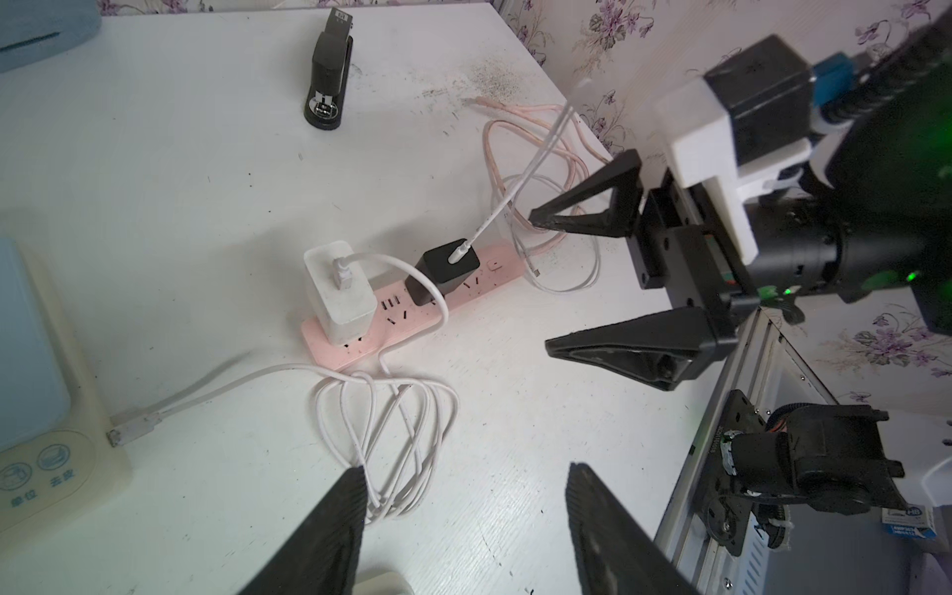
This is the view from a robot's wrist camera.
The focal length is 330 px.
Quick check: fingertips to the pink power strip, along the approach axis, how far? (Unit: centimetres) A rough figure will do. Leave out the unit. 19
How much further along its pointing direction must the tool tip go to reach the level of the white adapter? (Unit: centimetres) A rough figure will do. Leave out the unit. 13
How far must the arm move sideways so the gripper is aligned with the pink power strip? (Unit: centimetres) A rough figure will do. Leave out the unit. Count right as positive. -6
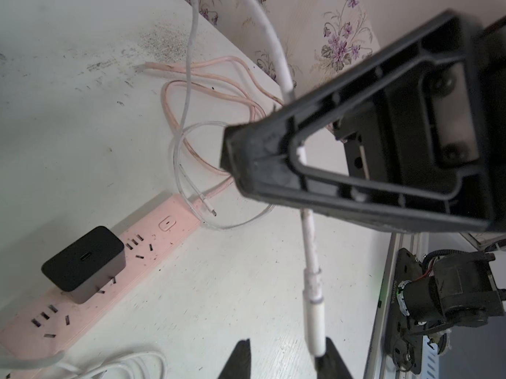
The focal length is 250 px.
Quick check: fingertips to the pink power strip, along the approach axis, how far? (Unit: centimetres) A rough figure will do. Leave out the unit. 8
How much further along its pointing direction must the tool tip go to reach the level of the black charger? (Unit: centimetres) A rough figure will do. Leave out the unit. 9
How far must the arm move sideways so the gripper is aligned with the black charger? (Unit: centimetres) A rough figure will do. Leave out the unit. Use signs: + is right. -15
